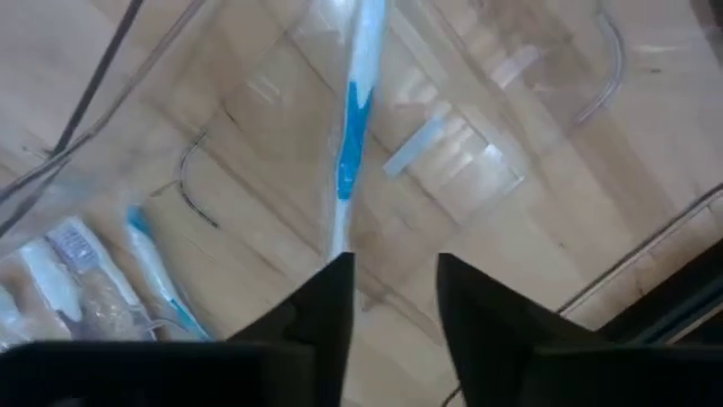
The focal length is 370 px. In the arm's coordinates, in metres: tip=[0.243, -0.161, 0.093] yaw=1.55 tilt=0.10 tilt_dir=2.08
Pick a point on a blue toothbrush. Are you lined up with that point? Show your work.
Blue toothbrush: pixel (351, 135)
Spot straight below the gripper: (362, 182)
Offset right in the picture: about -0.007 m
Offset up in the picture: about 0.028 m
Picture right, in the arm's axes = (cos(yaw), sin(yaw)) = (cos(1.55), sin(1.55)) = (0.021, 1.000)
Picture up, in the arm's axes = (-sin(yaw), cos(yaw)) = (-1.000, 0.021)
Move = offset right * picture right + offset up * picture up = -0.007 * (0.021, 1.000) + 0.028 * (-1.000, 0.021) = (-0.028, -0.006) m
New position = tip + move = (0.243, -0.161) + (-0.028, -0.006) = (0.215, -0.167) m
Distance to move = sqrt((-0.028)^2 + (-0.006)^2) = 0.029 m
Lined up (within 0.02 m)? 0.029 >= 0.02, so no
